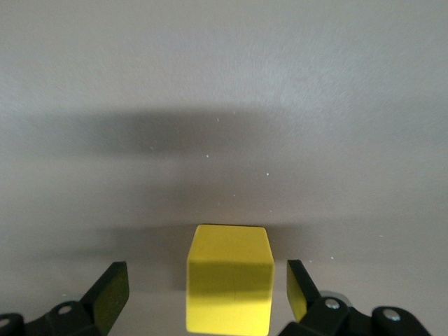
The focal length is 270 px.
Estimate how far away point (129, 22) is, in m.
0.173
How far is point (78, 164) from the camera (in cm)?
19.3
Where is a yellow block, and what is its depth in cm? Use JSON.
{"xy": [229, 276], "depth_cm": 15.5}
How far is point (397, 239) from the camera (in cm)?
19.7
